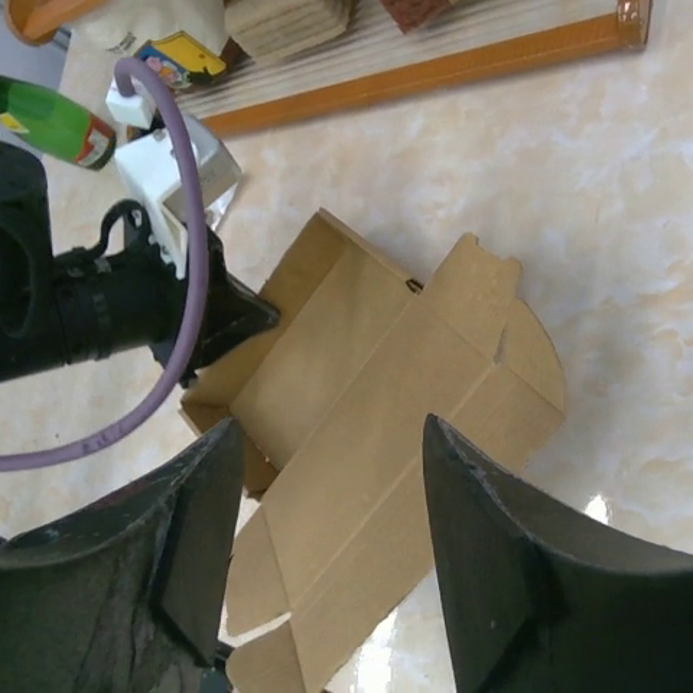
### Distance of the paper box @ [316, 571] from the gripper fingertips?
16.1cm

